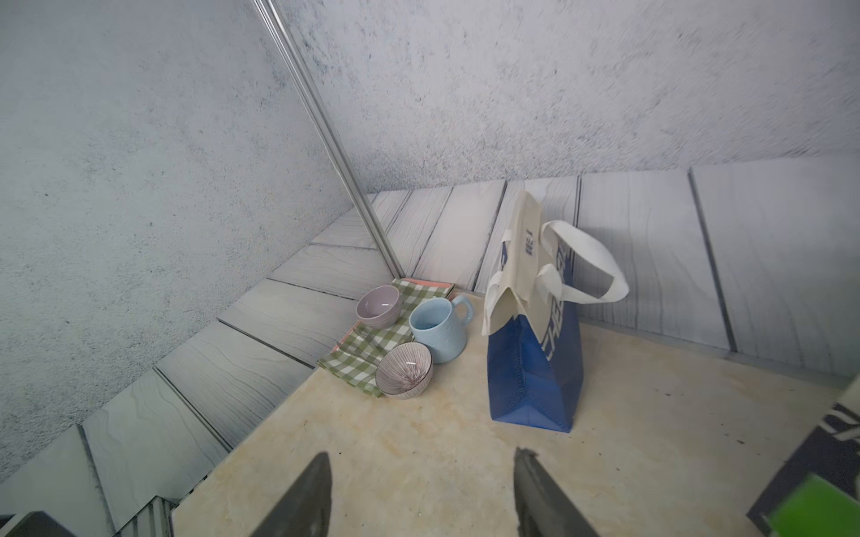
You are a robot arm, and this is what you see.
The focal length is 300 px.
Which half of the frame is the better place to drop a tool that must not touch the white handle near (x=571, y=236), right or left?
=> Left.
Which direction, right or left, in the camera's frame, would you tell someone to slide the gripper so it sits level with the white handle side to side?
=> Right.
